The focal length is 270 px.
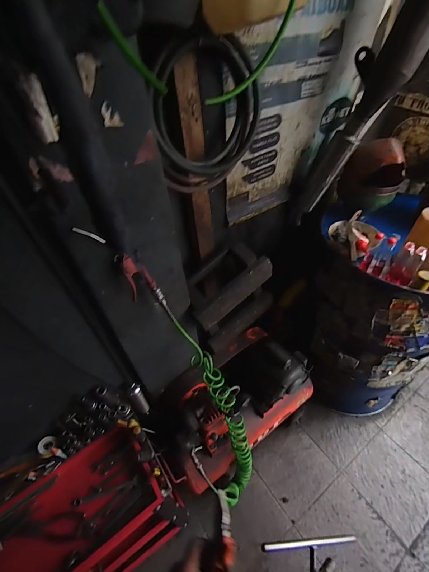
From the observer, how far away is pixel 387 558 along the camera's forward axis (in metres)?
0.948

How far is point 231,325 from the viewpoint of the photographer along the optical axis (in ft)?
3.221

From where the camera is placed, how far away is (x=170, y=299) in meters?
0.729

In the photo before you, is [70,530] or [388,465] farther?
[388,465]

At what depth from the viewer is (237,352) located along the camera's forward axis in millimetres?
1059

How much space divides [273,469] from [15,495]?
918 millimetres

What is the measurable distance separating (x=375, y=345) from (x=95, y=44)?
1049 millimetres

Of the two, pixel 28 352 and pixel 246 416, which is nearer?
pixel 28 352

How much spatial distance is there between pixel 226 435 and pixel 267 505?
372mm

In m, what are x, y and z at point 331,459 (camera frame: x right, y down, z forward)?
(0.507, 0.752, 1.185)

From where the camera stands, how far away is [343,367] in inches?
40.59

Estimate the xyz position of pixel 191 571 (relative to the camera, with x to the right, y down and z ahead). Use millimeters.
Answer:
(-34, 422, 405)

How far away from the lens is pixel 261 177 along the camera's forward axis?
83.4 centimetres

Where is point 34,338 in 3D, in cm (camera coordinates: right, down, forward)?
(-42.7, 12.4, 65.0)

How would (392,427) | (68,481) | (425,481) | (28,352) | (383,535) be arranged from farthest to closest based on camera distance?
(392,427) → (425,481) → (383,535) → (68,481) → (28,352)

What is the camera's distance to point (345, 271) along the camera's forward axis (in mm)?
847

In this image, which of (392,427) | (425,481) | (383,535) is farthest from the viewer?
(392,427)

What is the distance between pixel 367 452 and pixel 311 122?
1327mm

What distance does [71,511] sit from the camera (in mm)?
697

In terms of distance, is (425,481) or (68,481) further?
(425,481)

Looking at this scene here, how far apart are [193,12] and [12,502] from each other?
1107 millimetres

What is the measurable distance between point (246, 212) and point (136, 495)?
0.864 m

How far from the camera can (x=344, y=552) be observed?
0.957m
